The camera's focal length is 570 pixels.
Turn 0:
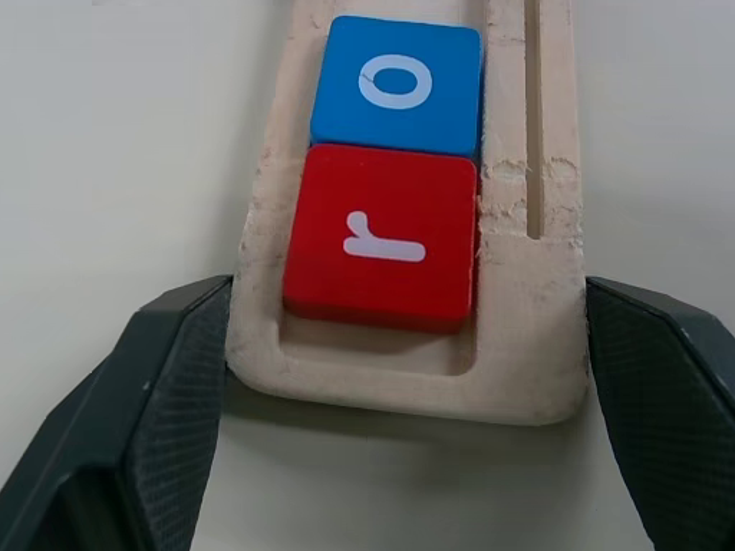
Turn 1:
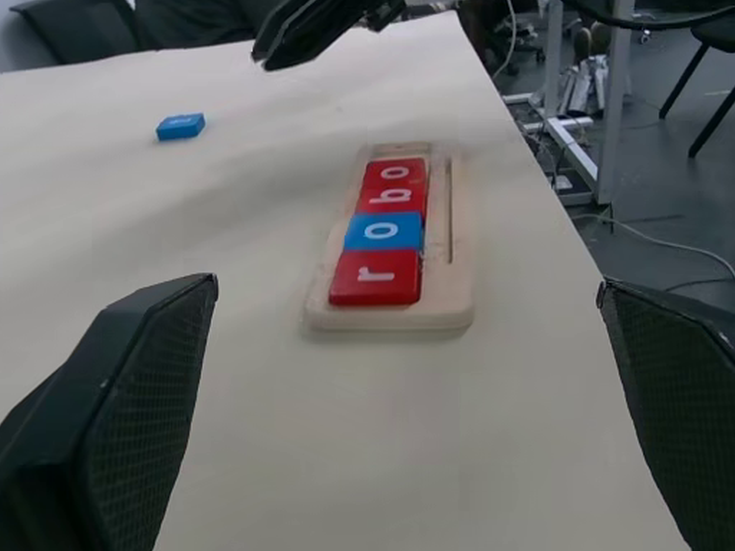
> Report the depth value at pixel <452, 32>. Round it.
24in.
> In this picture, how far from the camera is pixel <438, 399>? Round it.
7in.
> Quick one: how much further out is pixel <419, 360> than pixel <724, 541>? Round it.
5in.
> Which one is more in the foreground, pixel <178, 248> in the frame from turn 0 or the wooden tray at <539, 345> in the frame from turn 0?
The wooden tray at <539, 345> in the frame from turn 0.
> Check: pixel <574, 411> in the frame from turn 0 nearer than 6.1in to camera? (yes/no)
Yes.
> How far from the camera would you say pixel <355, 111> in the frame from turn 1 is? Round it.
16in.
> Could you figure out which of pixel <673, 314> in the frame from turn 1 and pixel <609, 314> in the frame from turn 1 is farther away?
Pixel <609, 314> in the frame from turn 1.
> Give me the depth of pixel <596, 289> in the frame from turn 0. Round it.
4in.
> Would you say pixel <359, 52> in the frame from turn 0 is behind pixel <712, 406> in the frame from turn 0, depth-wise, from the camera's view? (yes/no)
Yes.
